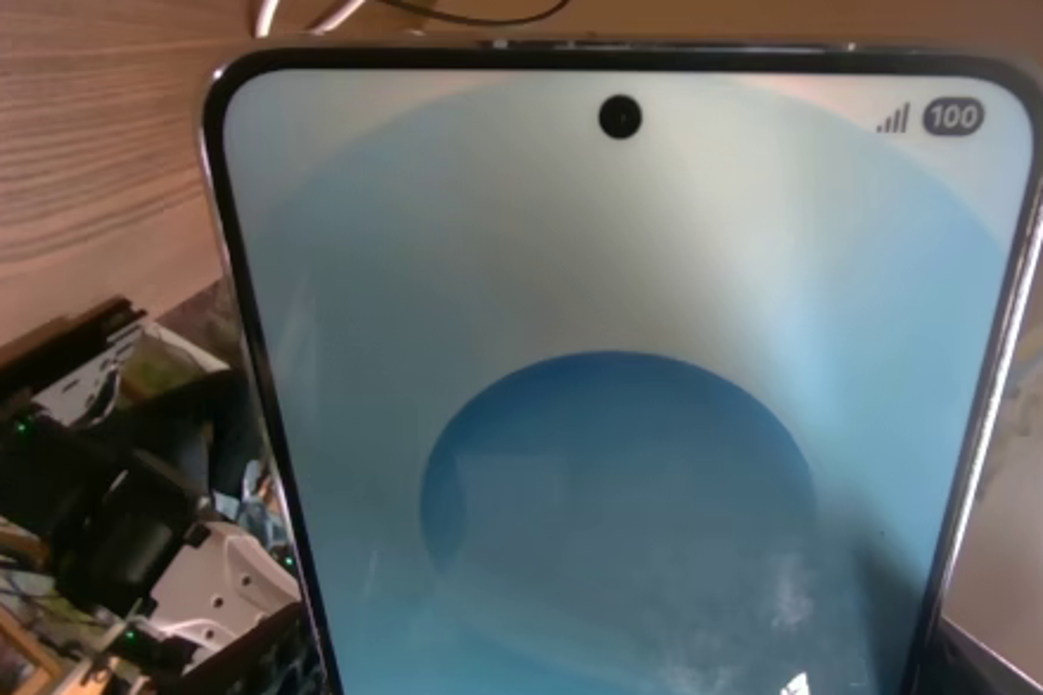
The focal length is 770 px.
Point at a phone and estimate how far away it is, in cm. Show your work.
Location: (631, 271)
Endpoints: (266, 419), (989, 419)
Size in pixels = 989 − 266 = 723 px
Physical size ≈ 7.0 cm
Distance = focal length × physical size ÷ size in pixels = 770 × 7.0 ÷ 723 = 7.5 cm
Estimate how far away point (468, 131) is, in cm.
6.4
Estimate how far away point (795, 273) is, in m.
0.068
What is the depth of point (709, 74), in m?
0.061
